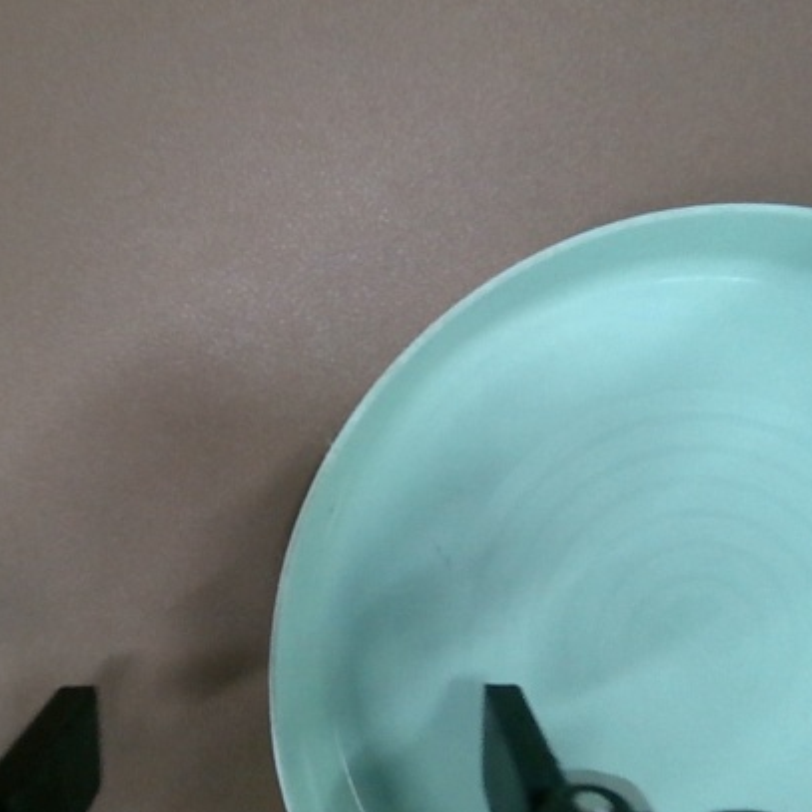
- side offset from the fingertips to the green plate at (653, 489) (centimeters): right 7.8
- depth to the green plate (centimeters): 16.4
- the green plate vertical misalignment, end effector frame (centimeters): up 4.7
